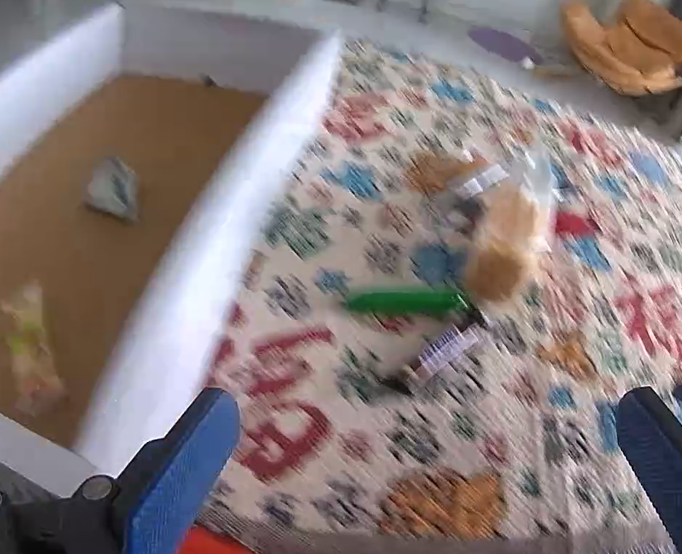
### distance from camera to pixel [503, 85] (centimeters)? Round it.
68cm

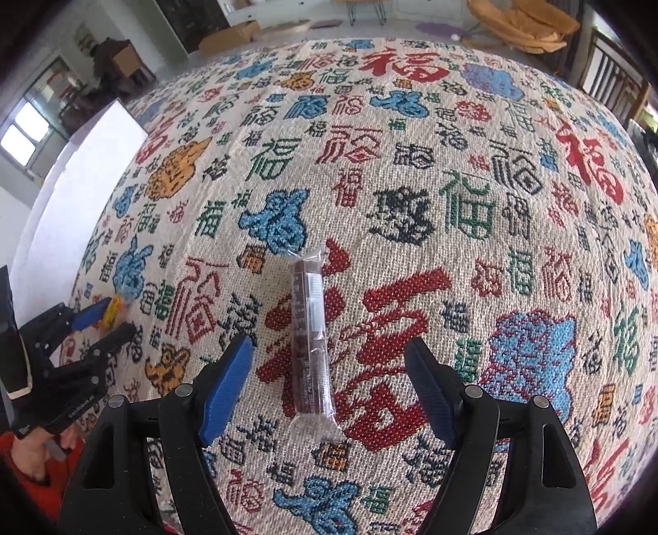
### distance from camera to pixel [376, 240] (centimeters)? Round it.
17cm

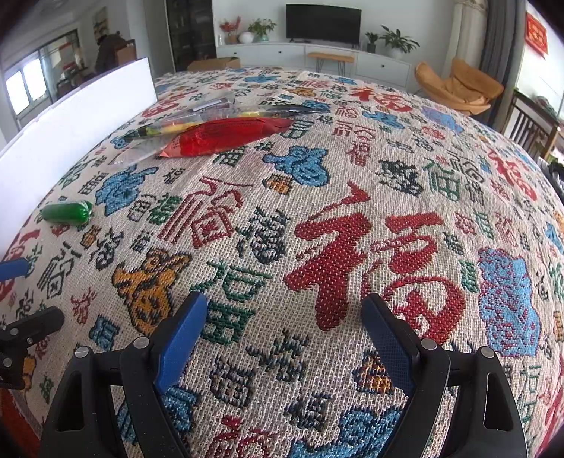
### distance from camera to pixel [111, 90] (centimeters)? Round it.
24cm

